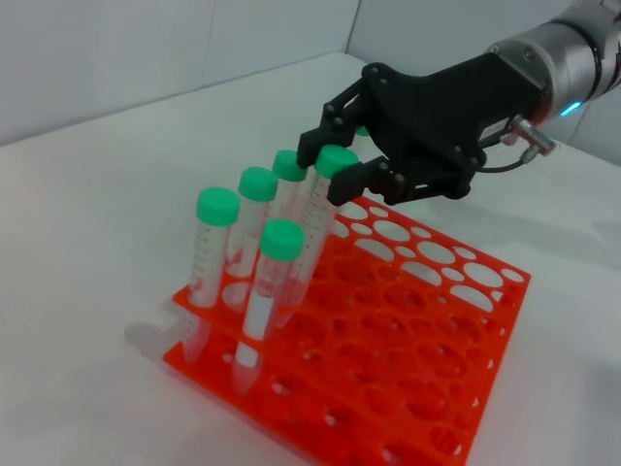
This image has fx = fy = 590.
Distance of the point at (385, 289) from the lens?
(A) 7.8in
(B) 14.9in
B

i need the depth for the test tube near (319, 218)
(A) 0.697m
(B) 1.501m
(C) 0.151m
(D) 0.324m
D

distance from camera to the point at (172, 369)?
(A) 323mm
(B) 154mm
A

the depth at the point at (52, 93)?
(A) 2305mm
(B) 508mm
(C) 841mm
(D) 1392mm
B

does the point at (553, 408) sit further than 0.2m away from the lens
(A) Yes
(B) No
A

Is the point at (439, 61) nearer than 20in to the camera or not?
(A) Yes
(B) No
B

